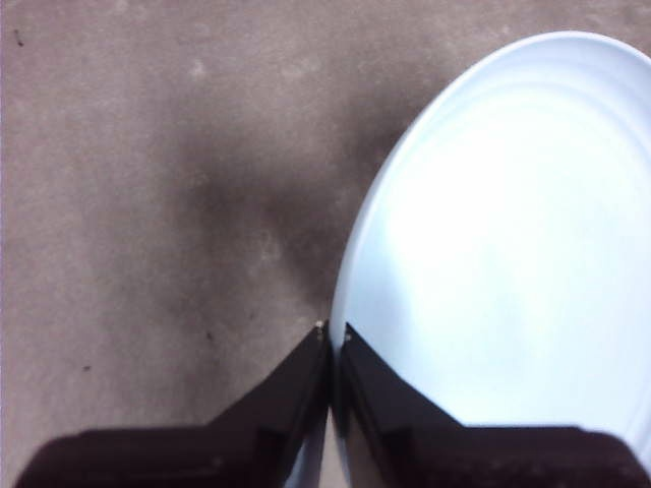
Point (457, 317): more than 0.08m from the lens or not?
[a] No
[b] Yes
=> b
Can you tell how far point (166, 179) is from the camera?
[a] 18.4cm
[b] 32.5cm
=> b
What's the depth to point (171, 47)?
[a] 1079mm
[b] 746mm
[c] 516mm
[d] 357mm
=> d
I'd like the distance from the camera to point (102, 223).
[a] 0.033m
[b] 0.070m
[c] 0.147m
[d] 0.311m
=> d
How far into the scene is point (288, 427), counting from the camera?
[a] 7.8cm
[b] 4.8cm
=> a
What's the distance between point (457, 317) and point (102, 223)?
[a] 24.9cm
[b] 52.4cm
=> a
